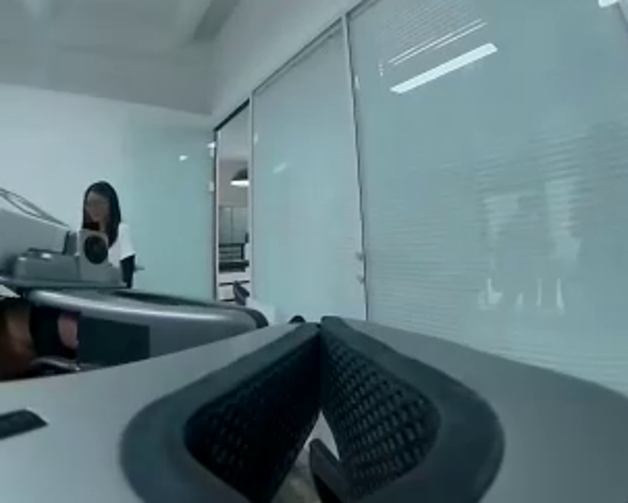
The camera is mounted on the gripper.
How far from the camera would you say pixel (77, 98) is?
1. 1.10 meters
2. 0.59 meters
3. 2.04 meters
3
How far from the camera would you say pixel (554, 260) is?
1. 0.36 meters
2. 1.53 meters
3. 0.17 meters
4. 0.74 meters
4
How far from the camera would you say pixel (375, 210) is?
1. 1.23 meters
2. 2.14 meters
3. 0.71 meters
1
